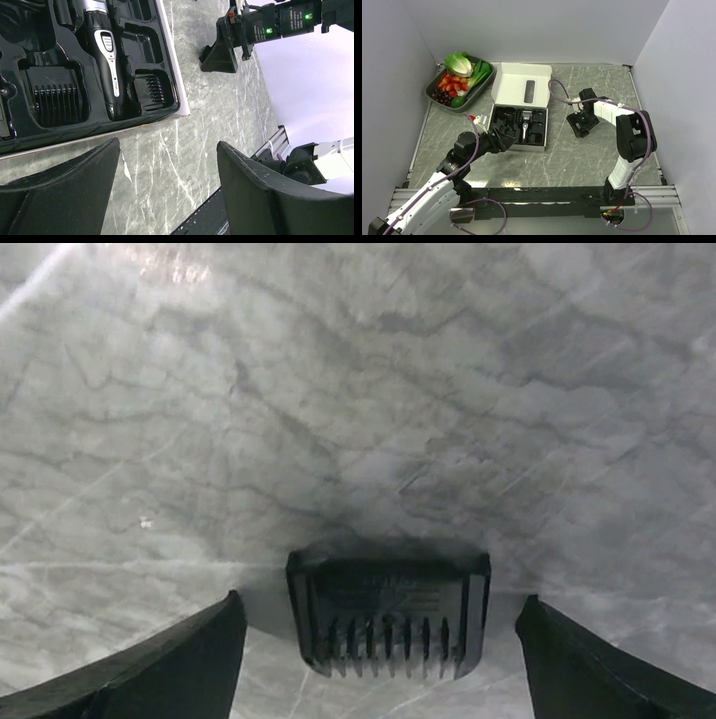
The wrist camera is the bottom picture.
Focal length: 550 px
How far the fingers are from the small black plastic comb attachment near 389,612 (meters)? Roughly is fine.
Around 0.01 m.

